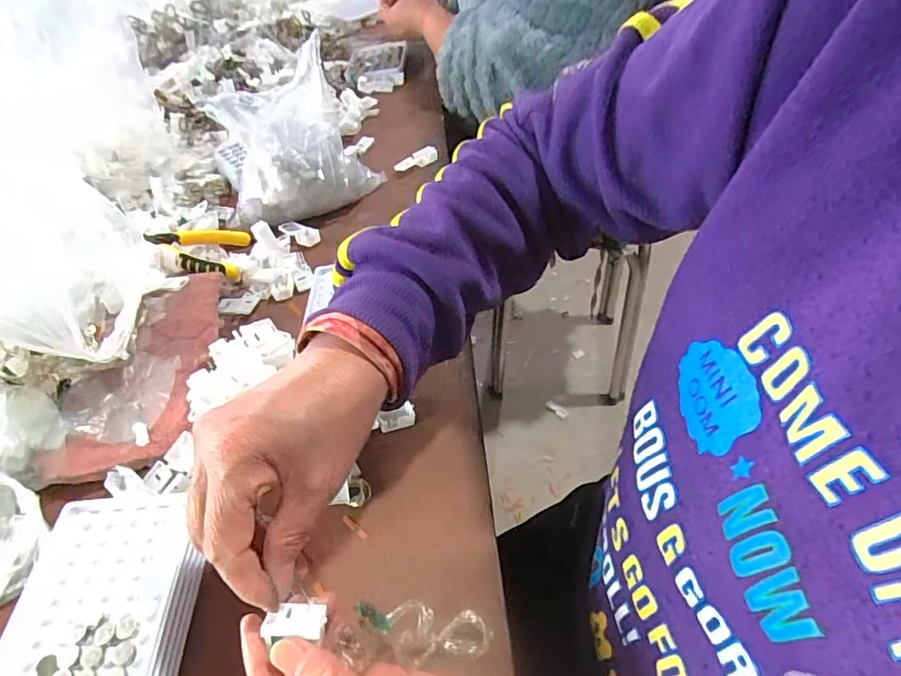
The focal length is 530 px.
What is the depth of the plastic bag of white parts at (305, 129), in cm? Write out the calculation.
Opposite edges: (305, 41), (375, 190)
True size ≈ 17.8 cm
Size in the image = sqrt((375 - 305)^2 + (190 - 41)^2) = 165 px
Distance = focal length * true size / size in the image = 530 * 17.8 / 165 = 57.2 cm
